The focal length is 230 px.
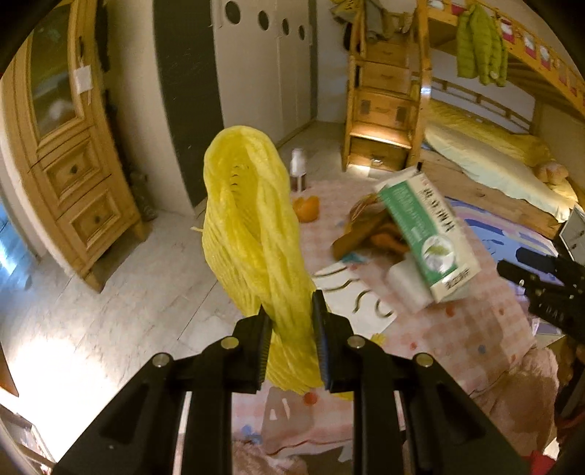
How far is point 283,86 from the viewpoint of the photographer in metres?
1.517

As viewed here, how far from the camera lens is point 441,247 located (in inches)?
9.15

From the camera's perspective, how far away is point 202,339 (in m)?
0.661

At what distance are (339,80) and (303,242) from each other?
8.614ft

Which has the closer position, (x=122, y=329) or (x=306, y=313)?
(x=306, y=313)

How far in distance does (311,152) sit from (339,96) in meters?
1.205

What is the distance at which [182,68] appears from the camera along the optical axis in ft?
2.159

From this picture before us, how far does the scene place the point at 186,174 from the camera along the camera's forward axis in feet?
3.145

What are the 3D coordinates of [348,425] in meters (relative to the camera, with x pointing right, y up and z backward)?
(0.056, -0.177, -0.167)

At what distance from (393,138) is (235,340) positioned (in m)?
1.538

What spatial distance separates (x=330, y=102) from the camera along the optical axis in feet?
7.513

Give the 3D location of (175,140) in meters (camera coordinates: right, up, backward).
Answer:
(-0.514, 0.469, -0.818)

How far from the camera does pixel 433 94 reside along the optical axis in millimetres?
1705

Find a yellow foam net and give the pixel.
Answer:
(252, 227)

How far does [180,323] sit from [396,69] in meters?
2.244

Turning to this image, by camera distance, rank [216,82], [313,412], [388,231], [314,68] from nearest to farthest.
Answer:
[313,412]
[388,231]
[216,82]
[314,68]

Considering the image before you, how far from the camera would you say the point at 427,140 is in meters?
1.051

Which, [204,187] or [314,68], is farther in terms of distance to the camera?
[314,68]
